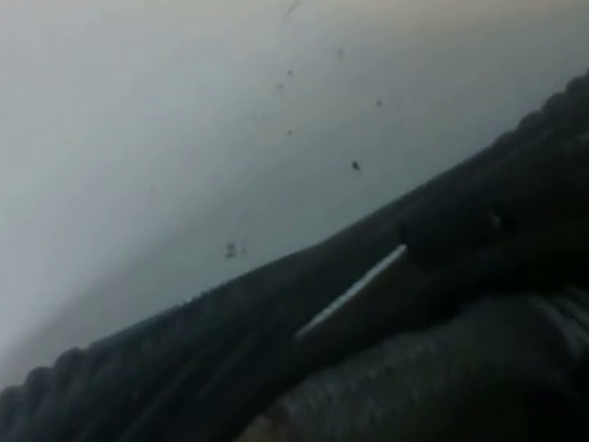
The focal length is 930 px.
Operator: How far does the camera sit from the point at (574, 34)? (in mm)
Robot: 189
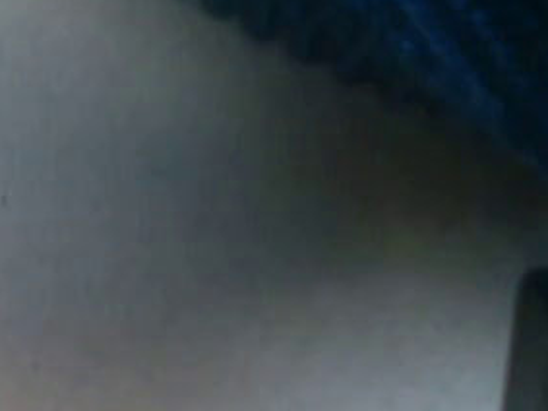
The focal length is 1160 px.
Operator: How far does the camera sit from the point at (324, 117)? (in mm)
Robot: 159
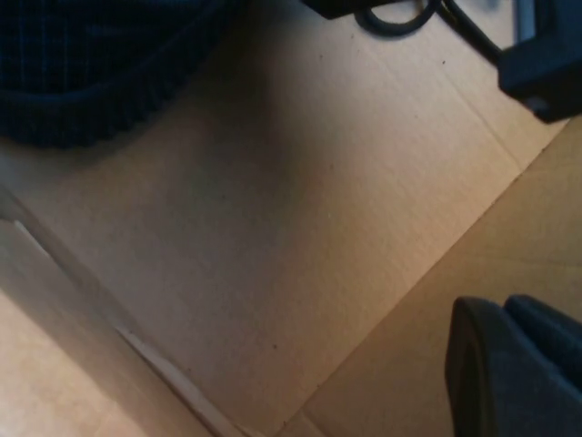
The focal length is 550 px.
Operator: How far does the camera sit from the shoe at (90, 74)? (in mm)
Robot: 196
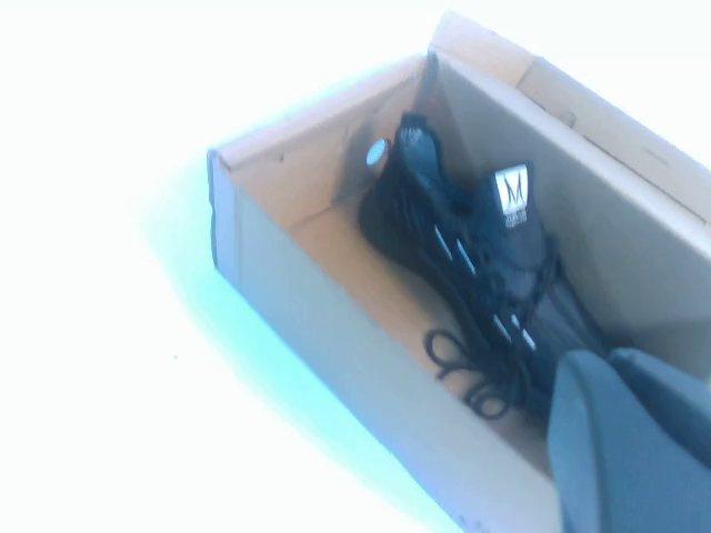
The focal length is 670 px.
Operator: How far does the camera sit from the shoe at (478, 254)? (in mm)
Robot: 480
